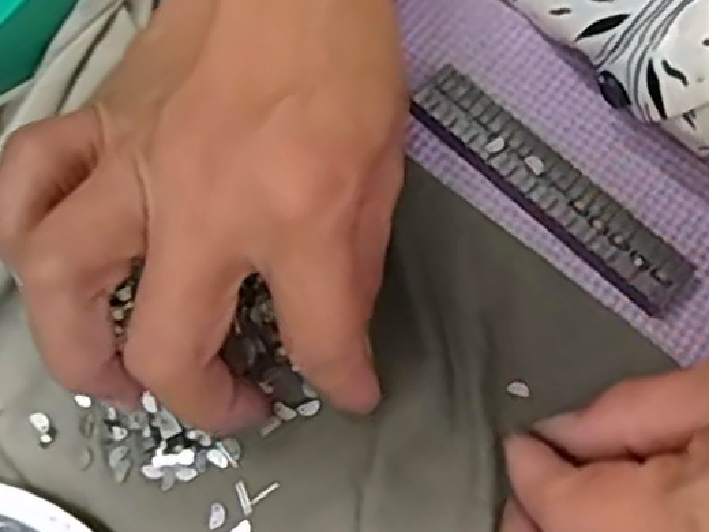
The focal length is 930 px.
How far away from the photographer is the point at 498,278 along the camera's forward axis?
282 mm

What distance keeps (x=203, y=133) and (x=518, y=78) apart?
0.449 ft

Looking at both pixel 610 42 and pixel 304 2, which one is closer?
pixel 304 2

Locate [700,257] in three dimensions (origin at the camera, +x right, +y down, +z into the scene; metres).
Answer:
(0.108, -0.003, 0.288)

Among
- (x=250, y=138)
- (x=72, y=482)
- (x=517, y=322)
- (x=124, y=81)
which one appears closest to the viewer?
(x=250, y=138)

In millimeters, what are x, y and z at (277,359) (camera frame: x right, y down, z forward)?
(-22, 27, 268)

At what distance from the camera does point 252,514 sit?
254 millimetres

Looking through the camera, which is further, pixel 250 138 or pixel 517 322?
pixel 517 322

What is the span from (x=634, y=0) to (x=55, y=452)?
205 millimetres

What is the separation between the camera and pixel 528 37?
31.0cm

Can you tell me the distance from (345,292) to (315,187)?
2.7 cm

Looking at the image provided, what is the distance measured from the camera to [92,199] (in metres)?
0.203

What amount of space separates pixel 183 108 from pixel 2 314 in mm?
89

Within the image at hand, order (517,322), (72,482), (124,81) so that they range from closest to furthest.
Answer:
1. (124,81)
2. (72,482)
3. (517,322)

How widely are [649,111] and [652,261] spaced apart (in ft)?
0.147

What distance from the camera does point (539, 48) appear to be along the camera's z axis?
309mm

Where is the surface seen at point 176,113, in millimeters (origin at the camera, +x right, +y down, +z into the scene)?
(-40, -34, 211)

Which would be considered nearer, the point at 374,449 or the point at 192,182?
the point at 192,182

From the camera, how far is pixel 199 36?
0.722ft

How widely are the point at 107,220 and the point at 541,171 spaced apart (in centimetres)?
13.8

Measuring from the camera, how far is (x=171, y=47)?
0.226m

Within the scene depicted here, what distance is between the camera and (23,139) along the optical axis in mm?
209

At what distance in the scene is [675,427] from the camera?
0.226 metres
